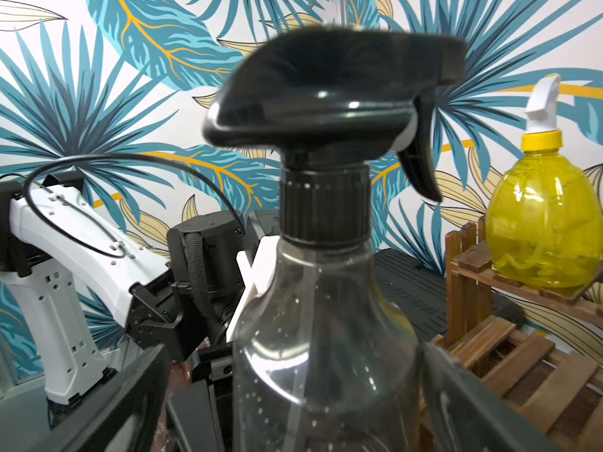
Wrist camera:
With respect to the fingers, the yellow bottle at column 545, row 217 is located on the right.
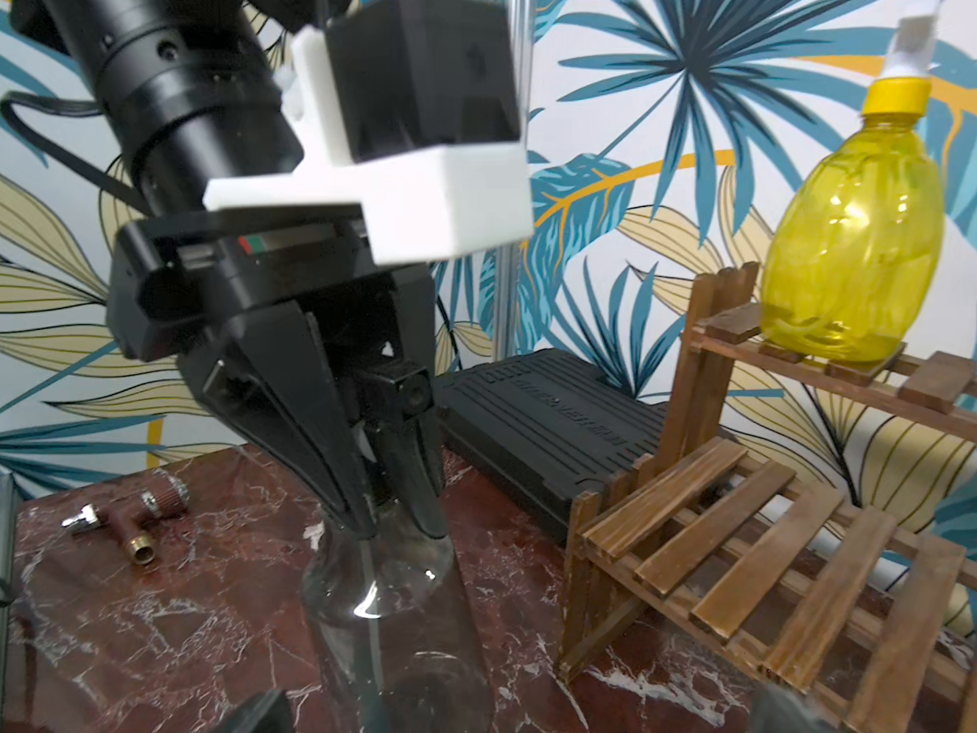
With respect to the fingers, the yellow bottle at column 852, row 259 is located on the right.
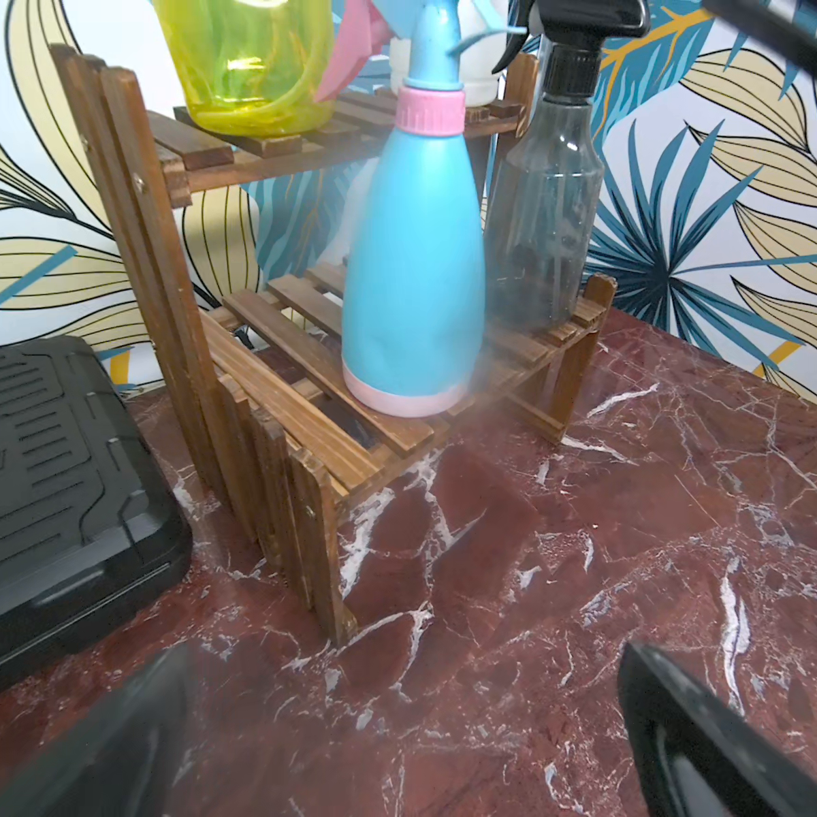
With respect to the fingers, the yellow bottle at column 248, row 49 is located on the left.
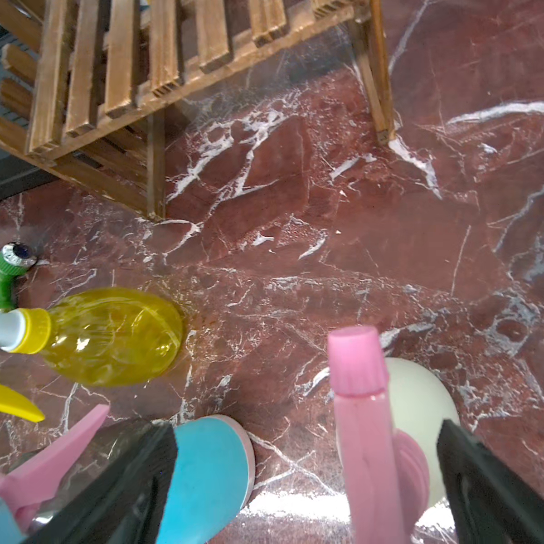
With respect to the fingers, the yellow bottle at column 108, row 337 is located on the left.
